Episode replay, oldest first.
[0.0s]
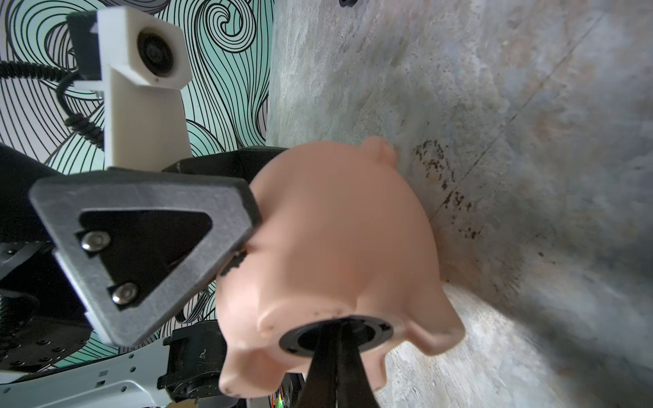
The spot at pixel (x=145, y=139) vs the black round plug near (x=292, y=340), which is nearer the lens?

the black round plug near (x=292, y=340)

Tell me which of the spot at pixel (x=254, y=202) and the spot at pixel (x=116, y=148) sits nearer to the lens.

the spot at pixel (x=254, y=202)

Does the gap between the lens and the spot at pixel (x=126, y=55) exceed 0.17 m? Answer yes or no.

no

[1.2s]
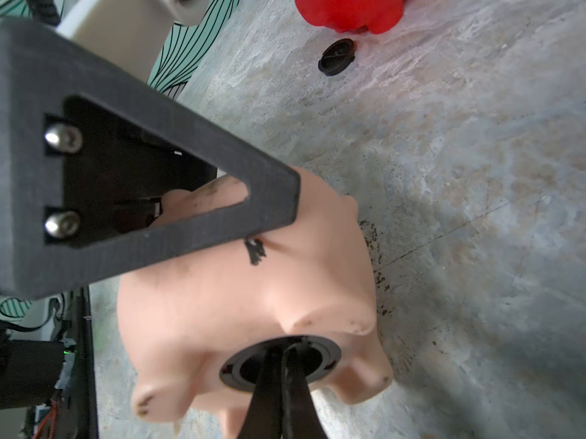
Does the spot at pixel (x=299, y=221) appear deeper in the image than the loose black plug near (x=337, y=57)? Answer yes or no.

no

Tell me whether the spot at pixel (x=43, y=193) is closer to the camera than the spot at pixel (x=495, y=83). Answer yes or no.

yes

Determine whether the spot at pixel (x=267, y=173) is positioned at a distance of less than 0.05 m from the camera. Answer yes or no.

no

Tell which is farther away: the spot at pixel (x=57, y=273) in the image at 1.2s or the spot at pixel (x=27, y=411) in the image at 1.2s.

the spot at pixel (x=27, y=411) in the image at 1.2s

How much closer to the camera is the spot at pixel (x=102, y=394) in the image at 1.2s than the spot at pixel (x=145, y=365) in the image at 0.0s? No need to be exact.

0.05 m

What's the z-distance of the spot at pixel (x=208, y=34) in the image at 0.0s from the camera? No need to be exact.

about 0.49 m

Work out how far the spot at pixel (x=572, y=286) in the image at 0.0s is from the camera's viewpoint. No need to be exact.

about 0.08 m

